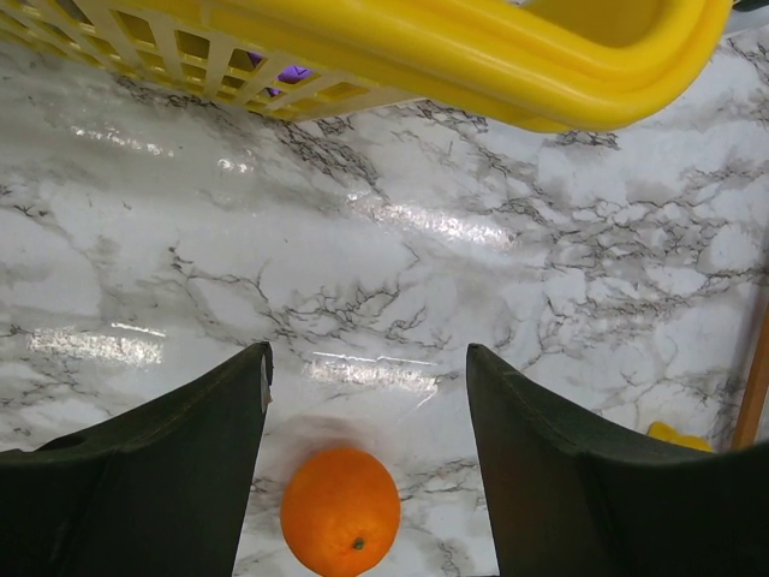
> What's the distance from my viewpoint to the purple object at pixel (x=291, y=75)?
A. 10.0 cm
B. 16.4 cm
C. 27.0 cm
B
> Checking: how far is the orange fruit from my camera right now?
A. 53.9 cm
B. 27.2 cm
B
